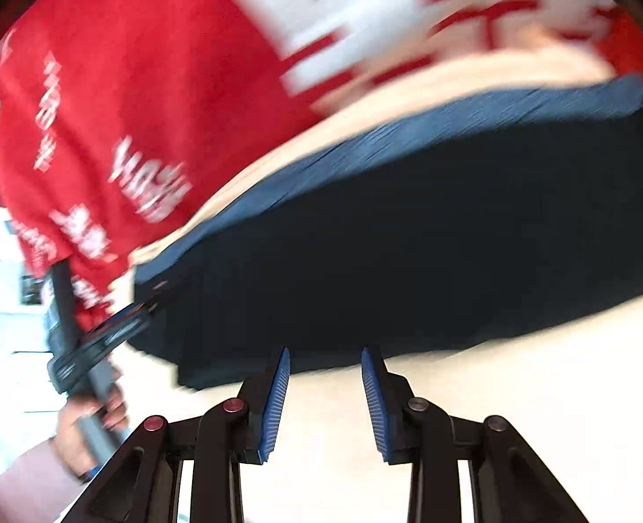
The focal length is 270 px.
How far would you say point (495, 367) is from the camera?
0.104 meters

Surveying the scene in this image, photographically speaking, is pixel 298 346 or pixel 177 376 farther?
pixel 177 376

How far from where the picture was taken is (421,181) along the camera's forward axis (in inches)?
5.63

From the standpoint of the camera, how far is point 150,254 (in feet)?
1.511

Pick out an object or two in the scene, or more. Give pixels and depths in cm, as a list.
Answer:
- pants (419, 248): 13.9 cm
- cream cloth (508, 381): 9.9 cm

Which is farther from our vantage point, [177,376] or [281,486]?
[177,376]

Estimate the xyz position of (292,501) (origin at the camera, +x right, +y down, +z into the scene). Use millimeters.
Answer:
(-25, 193, 157)

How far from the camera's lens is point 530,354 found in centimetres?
9.5

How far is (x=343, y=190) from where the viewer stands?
17.6 cm

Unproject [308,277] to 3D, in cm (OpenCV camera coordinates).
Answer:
(-0.9, 1.1, 18.2)

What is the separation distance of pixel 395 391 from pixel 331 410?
90 mm

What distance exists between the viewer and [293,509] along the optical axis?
0.155m

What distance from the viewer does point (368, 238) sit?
0.521ft

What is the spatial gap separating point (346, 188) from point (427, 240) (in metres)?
0.066

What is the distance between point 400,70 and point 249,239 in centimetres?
18.5

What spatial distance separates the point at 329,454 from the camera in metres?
0.147

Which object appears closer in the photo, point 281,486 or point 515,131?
point 515,131
